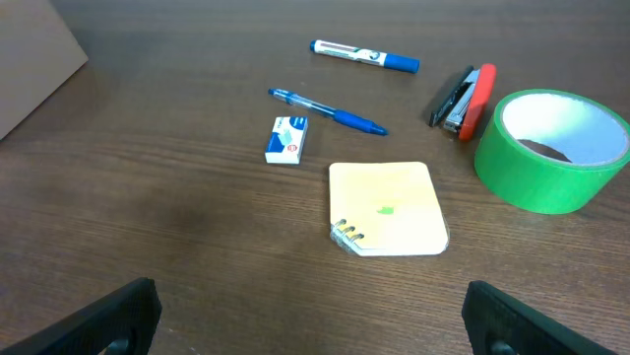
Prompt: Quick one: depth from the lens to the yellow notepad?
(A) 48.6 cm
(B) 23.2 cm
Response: (B) 23.2 cm

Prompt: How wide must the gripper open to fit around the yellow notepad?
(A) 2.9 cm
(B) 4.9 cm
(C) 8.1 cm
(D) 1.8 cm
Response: (C) 8.1 cm

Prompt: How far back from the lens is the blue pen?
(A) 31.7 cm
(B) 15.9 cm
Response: (A) 31.7 cm

